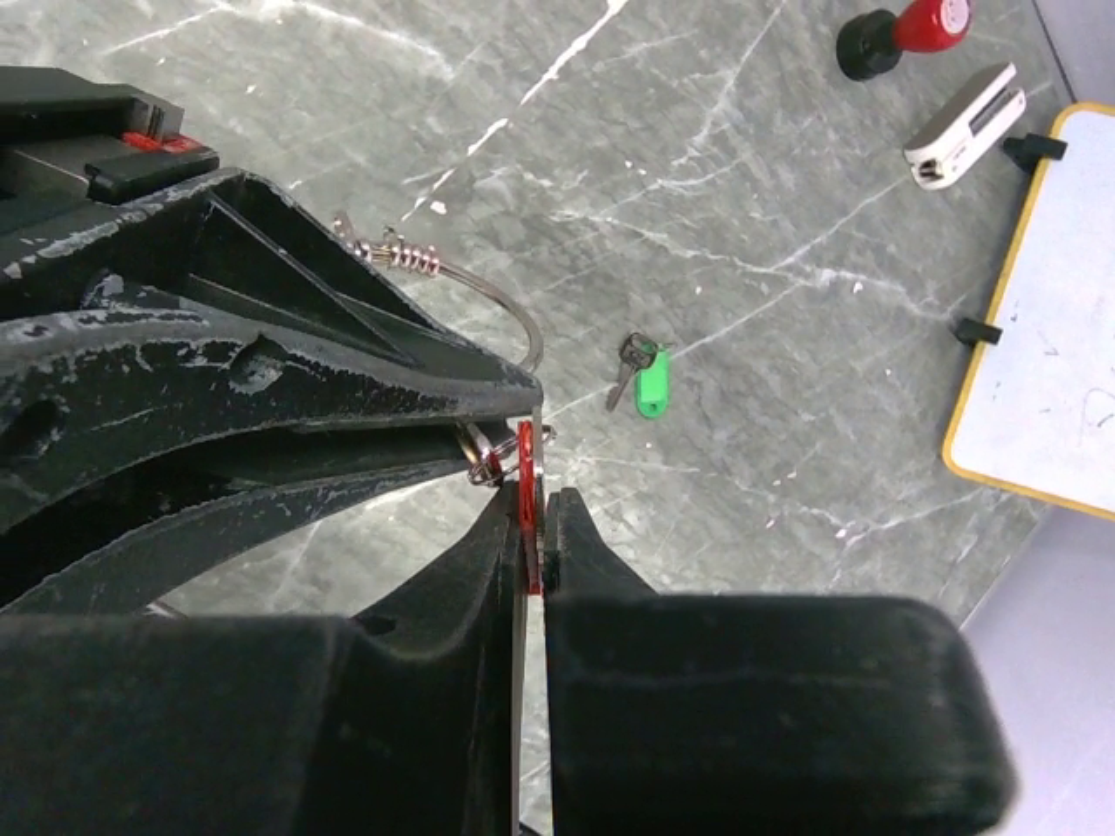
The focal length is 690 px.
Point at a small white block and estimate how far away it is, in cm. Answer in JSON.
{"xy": [962, 119], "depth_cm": 48.2}
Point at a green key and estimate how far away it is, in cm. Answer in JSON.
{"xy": [648, 382], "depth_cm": 44.8}
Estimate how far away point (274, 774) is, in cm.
3.6
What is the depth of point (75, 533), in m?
0.088
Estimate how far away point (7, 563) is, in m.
0.081
